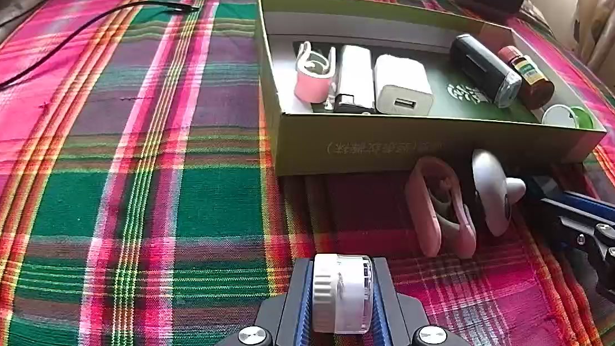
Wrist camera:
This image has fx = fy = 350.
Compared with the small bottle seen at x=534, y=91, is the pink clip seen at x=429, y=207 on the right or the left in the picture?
left
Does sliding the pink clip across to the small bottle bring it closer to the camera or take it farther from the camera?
farther
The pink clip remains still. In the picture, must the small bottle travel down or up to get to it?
down
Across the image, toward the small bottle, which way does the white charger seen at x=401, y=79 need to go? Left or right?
right
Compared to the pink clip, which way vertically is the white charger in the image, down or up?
up
